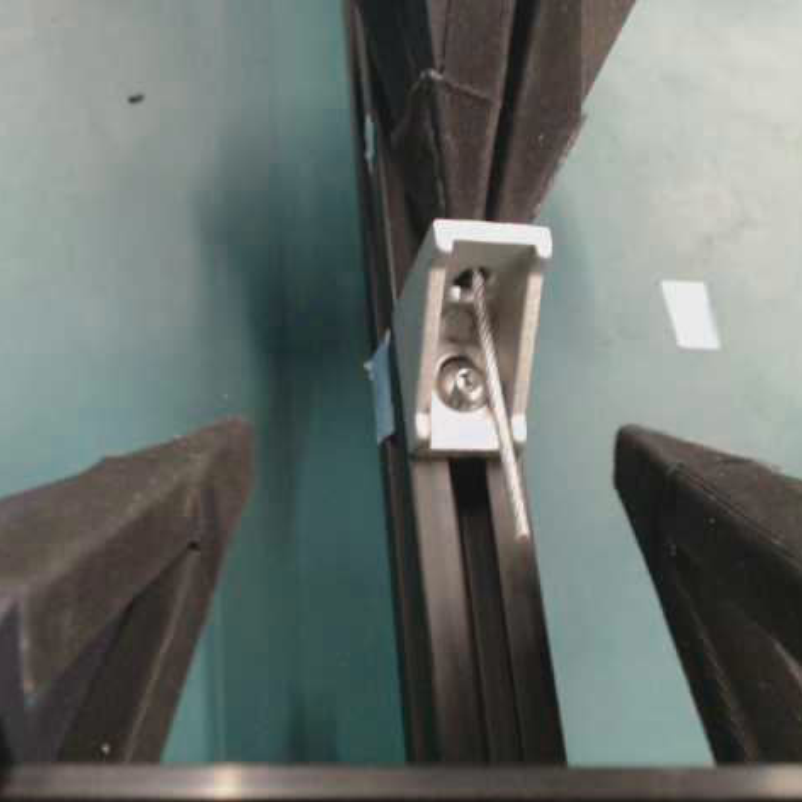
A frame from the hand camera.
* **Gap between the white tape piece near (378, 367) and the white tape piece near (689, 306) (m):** 0.078 metres
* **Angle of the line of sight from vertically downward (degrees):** 30 degrees
